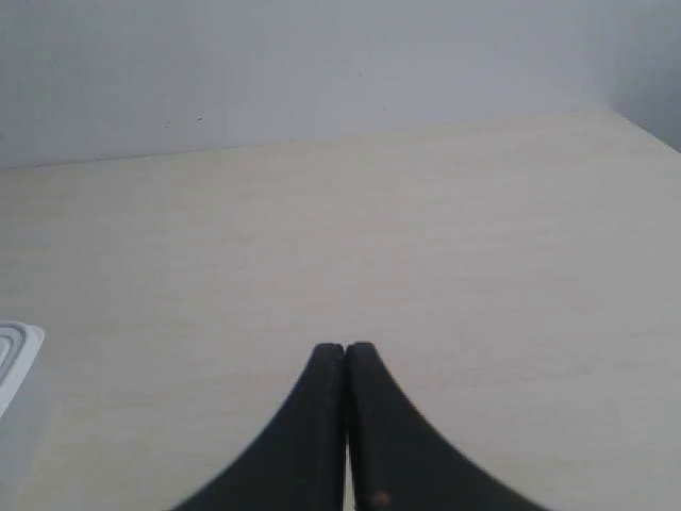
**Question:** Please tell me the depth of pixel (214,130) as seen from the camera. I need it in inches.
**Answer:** around 27.9 inches

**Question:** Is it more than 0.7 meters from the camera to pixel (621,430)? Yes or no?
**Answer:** no

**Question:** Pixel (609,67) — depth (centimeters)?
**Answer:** around 69.8 centimeters

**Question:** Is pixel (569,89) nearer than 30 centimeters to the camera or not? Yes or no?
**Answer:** no

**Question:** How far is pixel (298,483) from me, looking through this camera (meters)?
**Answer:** around 0.066 meters

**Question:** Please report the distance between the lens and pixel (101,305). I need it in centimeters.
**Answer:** around 44.0 centimeters

